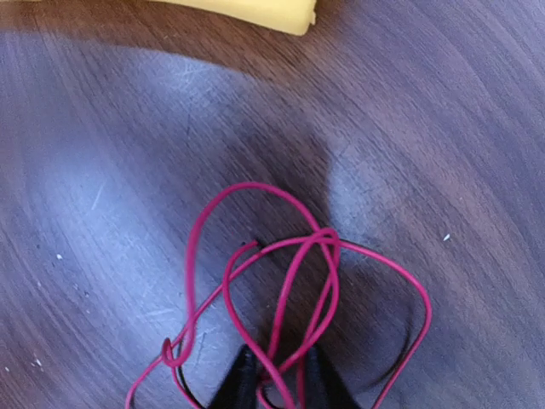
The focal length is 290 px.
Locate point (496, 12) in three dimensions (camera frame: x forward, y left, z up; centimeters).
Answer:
(8.9, -10.6, 9.1)

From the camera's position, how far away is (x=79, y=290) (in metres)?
0.103

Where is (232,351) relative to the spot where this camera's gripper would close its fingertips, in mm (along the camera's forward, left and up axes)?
(6, 18, -1)

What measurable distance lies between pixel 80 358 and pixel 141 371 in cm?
3.7

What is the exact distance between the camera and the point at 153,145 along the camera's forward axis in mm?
100

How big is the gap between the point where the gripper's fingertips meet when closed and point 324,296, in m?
0.027

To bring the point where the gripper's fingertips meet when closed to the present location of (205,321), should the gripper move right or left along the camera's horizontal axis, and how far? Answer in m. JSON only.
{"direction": "left", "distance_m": 0.028}

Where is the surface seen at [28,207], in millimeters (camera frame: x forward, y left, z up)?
(105, 122, -2)

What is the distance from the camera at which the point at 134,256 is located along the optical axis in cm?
10.1

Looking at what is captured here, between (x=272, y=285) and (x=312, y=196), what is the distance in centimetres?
3.3

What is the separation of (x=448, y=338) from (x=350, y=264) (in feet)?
0.178

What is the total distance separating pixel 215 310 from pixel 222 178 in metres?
0.048

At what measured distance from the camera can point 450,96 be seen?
9.2 centimetres

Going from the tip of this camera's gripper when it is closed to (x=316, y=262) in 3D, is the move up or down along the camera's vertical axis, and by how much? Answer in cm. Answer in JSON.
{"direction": "up", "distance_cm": 3.4}

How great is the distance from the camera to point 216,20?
0.098 m

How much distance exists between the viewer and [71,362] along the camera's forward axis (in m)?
0.104

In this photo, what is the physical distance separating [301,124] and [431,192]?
0.052 metres

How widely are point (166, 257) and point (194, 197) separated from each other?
2.5cm

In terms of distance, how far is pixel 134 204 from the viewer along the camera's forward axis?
0.330 ft

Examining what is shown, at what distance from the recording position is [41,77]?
105 millimetres

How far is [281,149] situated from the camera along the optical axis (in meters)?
0.097

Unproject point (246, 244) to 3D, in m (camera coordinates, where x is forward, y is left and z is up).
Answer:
(0.097, 0.010, -0.014)
